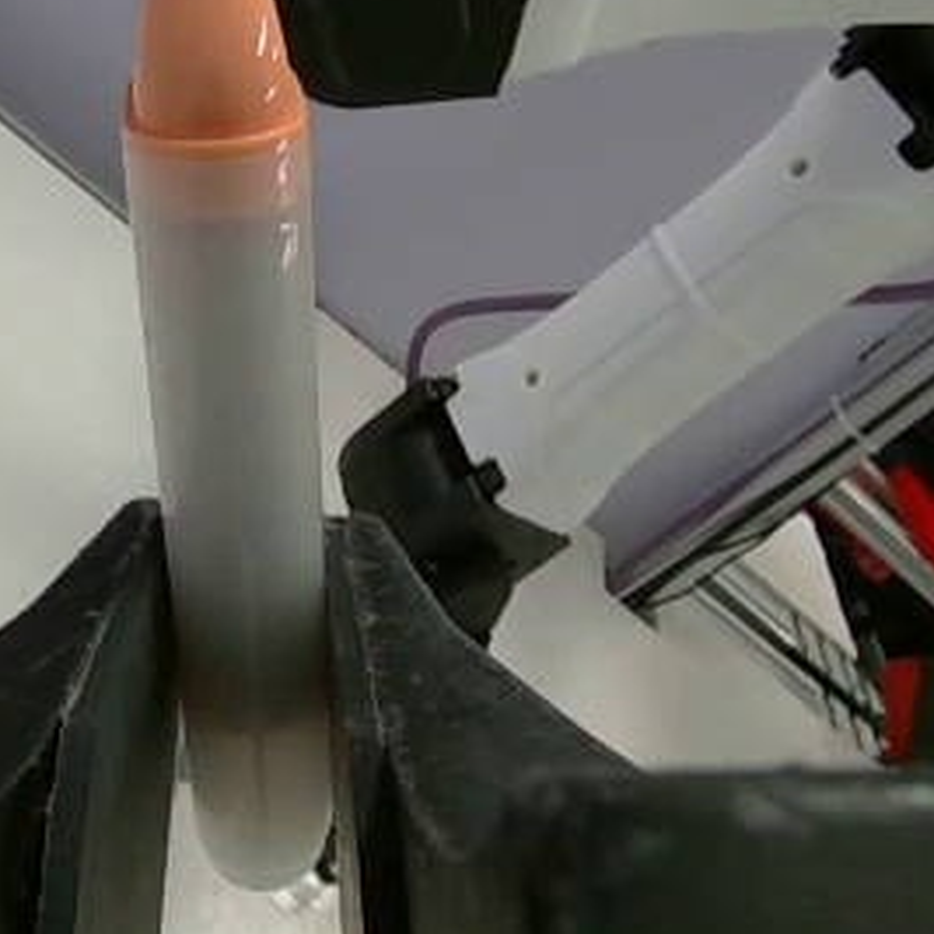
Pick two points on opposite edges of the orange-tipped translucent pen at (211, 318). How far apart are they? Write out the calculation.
Real size: about 1.4 cm
Edges: (143, 322), (311, 314)
Size in pixels = sqrt((311 - 143)^2 + (322 - 314)^2) = 168 px
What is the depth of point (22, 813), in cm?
6.8
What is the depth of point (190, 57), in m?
0.100
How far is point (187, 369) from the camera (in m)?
0.110
